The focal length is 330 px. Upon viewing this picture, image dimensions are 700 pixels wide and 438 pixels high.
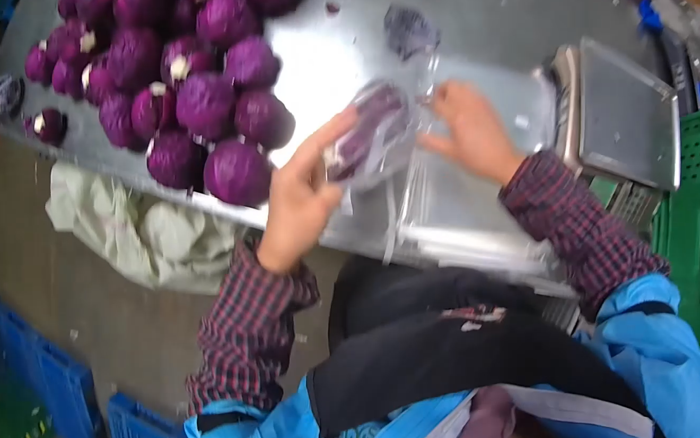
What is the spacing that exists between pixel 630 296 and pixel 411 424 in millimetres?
249

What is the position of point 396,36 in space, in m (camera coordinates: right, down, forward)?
(0.079, -0.323, 0.513)

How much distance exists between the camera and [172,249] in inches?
35.80

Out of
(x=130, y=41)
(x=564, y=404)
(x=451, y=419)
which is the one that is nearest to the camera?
(x=564, y=404)

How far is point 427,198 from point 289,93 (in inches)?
12.64

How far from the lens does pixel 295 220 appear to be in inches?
11.24

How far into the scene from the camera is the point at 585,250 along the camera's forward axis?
27.2cm

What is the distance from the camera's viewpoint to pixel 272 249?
29.3 cm

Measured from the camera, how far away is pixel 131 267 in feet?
2.859

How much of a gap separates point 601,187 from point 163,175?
0.793 meters

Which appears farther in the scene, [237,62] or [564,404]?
[237,62]

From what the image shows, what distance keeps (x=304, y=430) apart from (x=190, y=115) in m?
0.465

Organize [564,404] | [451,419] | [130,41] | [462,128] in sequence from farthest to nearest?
[130,41], [462,128], [451,419], [564,404]

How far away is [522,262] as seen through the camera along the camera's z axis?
531mm

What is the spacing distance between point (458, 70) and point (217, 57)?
45.8cm

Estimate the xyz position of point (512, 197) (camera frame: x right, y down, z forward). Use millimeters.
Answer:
(171, -22, 315)

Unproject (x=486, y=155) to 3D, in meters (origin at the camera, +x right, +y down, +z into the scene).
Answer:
(0.153, -0.071, 0.339)

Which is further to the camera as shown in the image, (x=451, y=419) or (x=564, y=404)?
(x=451, y=419)

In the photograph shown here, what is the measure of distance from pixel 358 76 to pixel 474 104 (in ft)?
0.925

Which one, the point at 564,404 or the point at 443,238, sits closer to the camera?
the point at 564,404

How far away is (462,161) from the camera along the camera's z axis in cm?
35.0

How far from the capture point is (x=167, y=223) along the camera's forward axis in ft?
2.891

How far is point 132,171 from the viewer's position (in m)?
0.539
